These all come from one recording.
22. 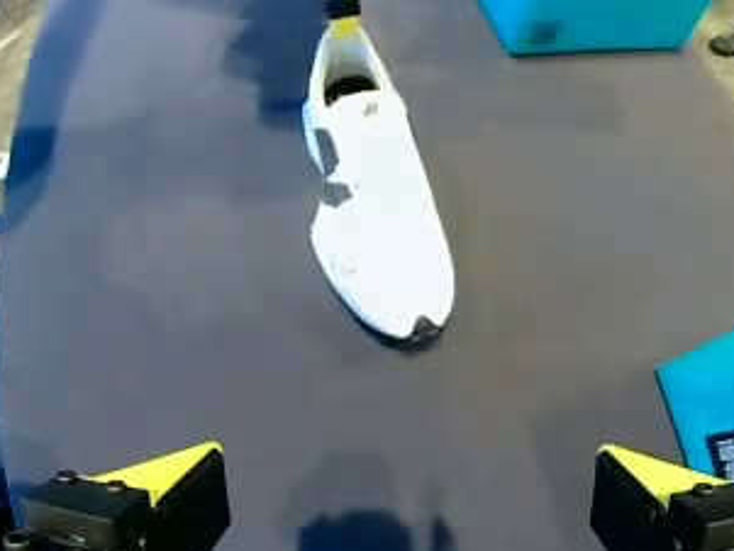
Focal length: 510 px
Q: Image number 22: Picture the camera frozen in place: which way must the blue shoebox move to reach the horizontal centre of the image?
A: Left.
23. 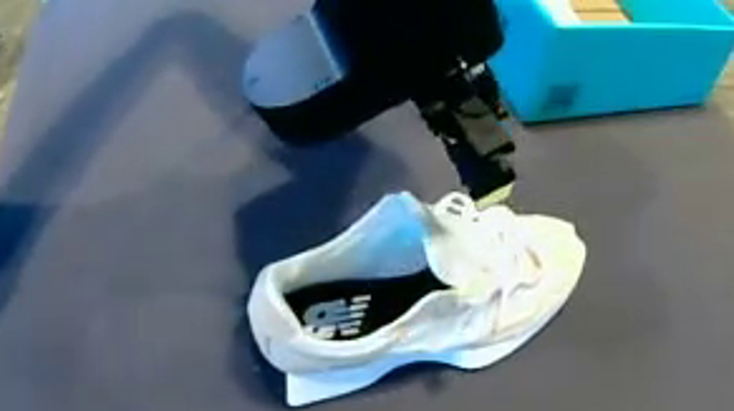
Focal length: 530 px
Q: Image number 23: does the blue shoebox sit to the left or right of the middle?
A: Right.
